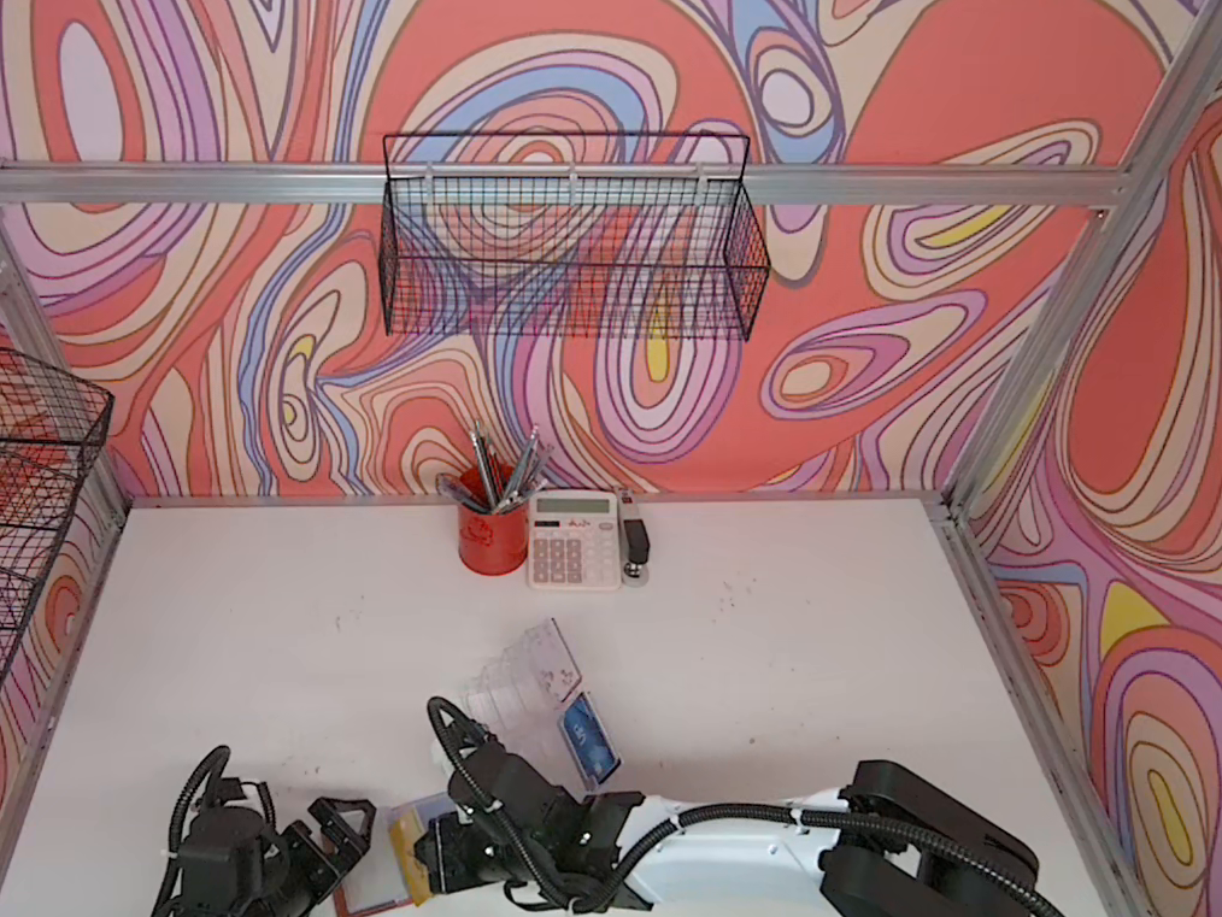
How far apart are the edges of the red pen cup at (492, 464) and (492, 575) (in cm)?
14.4
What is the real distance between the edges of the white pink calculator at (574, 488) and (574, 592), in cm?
16.6
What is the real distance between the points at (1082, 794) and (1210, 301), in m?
0.536
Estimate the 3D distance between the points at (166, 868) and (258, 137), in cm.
72.0
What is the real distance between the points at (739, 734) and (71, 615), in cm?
86.2
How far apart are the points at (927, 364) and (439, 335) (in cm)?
62.6
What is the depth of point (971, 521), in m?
1.284
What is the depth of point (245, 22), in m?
0.835
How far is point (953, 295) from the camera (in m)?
1.056
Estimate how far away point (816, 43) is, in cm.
86.3
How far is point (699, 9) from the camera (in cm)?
84.0
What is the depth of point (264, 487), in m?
1.269
